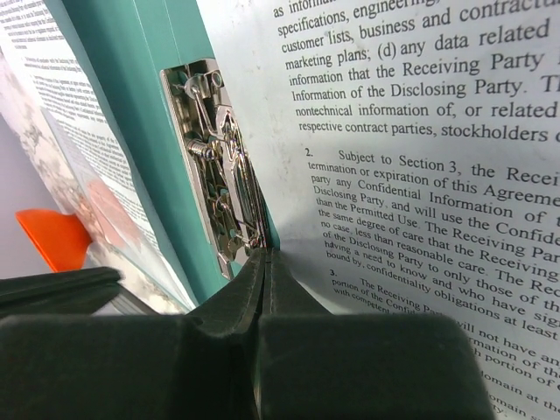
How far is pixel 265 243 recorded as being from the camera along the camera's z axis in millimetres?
138

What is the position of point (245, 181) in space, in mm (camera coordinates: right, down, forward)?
(-14, -11, 126)

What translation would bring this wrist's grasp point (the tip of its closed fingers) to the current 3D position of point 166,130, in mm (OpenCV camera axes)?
(-48, -57, 10)

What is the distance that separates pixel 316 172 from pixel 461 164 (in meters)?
0.039

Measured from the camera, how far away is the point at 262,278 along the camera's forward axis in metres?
0.107

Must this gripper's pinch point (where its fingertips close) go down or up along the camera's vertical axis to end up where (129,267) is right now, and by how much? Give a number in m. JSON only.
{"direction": "down", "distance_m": 0.042}

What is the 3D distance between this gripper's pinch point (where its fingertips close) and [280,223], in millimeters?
31

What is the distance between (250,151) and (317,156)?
1.11 inches

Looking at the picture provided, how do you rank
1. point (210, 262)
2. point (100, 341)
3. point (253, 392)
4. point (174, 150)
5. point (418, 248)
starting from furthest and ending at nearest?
point (210, 262), point (174, 150), point (418, 248), point (253, 392), point (100, 341)

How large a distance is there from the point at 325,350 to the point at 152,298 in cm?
37.8

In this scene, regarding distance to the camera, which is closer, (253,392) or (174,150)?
(253,392)

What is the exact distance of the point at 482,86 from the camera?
64 mm

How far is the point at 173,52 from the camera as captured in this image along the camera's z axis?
125 millimetres

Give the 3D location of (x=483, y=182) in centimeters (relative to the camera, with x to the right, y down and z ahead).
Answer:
(4.3, -0.6, 7.2)

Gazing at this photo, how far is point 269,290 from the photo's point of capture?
0.097 m

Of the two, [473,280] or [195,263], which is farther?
[195,263]

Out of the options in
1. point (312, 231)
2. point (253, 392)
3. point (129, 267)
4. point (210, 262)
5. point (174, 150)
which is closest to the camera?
point (253, 392)

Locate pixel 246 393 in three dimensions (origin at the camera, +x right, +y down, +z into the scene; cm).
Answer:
(-0.7, 3.4, 6.4)

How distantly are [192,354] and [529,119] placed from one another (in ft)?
0.224

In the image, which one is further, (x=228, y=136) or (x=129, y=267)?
(x=129, y=267)

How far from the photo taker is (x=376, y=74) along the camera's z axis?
7.6 centimetres

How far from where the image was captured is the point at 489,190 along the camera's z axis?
72mm

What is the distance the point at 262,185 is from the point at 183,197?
7.6 cm

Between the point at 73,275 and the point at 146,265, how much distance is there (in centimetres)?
17.2

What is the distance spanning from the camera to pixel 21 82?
311 millimetres

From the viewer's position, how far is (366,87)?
79mm

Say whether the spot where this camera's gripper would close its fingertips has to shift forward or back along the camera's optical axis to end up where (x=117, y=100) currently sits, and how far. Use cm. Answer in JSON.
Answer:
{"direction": "forward", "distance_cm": 3.5}
